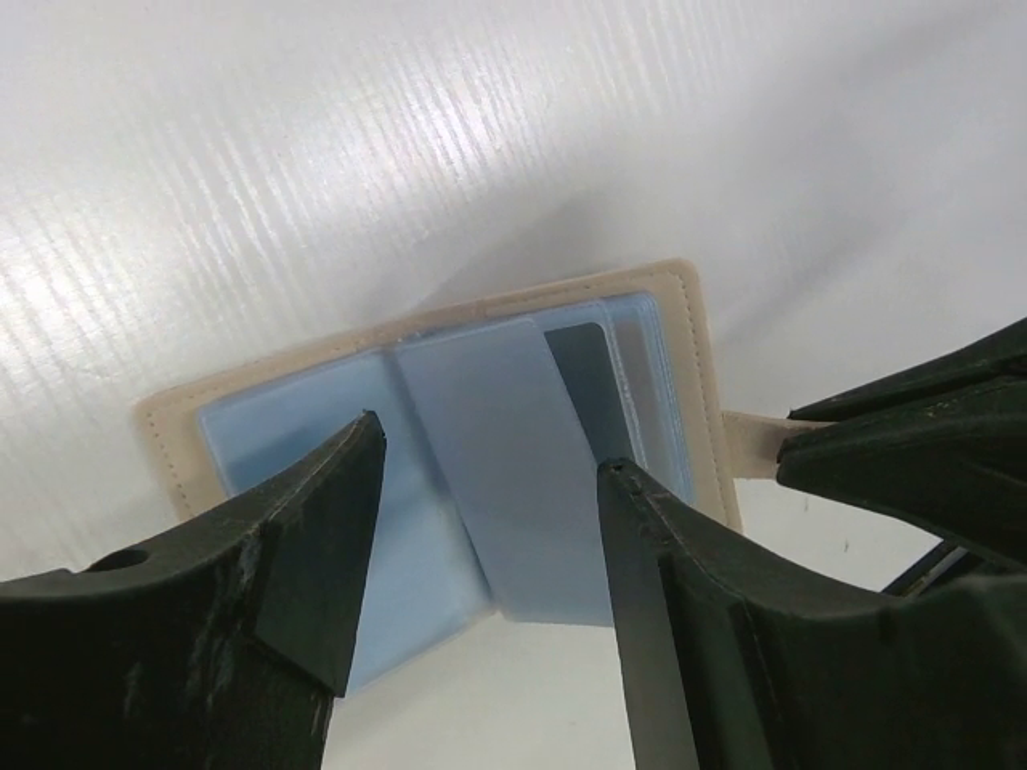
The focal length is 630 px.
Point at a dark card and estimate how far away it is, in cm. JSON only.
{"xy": [583, 382], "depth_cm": 16.2}
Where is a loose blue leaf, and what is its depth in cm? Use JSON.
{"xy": [490, 466], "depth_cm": 17.7}
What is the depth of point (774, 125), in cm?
23.0
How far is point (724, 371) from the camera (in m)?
0.237
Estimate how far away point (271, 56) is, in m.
0.161
